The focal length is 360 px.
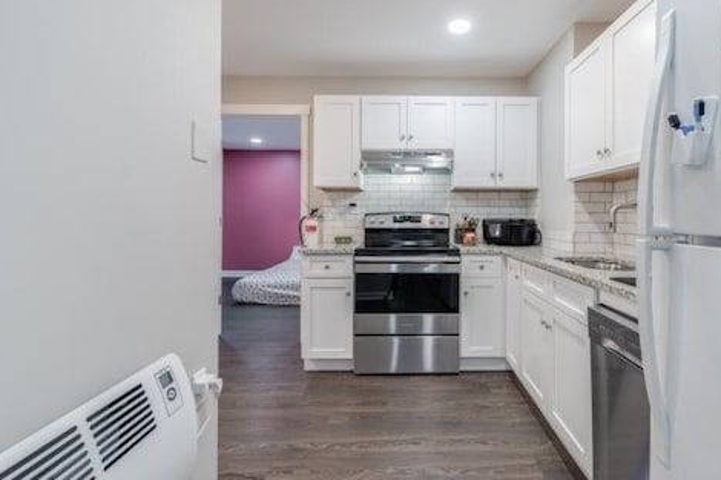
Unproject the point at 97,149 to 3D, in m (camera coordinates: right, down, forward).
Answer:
(-0.58, -0.21, 0.90)

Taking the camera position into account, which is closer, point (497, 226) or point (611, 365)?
point (611, 365)

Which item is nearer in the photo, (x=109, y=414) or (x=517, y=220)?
(x=109, y=414)

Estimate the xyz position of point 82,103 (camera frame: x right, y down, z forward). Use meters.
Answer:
(-0.59, -0.30, 0.85)

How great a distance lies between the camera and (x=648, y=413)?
998mm

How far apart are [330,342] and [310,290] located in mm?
425

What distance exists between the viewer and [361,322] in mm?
2801

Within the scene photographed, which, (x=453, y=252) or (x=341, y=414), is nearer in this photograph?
(x=341, y=414)

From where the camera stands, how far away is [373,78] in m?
3.35

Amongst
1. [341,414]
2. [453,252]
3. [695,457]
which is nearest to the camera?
[695,457]

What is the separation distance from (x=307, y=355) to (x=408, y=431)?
1.09 meters

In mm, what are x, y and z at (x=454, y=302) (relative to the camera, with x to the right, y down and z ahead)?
(743, 469, 2718)

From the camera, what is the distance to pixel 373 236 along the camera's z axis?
3.25 metres

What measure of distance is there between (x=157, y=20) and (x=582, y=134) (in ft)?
7.00

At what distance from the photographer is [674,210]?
737 mm

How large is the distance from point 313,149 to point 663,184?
2834mm

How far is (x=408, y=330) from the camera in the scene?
109 inches

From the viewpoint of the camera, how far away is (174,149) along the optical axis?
3.93ft

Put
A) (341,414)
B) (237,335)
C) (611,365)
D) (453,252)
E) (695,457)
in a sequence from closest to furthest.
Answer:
(695,457), (611,365), (341,414), (453,252), (237,335)

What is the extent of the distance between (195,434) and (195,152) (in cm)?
86

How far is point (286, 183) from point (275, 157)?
0.55 metres

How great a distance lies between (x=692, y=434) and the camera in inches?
28.0

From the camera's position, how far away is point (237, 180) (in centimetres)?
730
